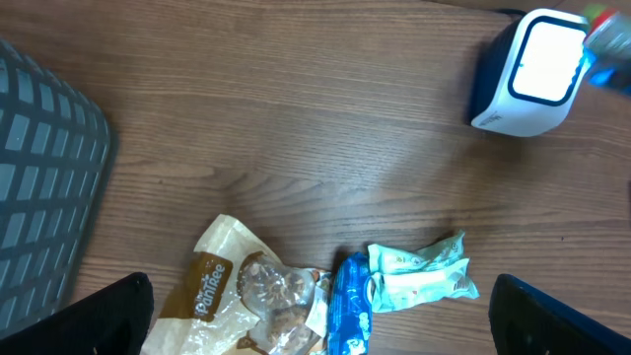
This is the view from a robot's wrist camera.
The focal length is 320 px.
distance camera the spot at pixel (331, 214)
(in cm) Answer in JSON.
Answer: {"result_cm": 39.8}
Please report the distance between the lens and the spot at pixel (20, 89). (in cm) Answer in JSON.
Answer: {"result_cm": 22.6}
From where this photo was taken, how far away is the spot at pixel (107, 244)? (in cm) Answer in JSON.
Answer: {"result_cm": 38.1}
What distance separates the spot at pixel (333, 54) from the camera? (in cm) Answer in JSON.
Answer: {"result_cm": 40.9}
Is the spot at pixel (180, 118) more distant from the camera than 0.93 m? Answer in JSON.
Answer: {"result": false}
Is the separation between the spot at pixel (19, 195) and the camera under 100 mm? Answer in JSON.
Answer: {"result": false}
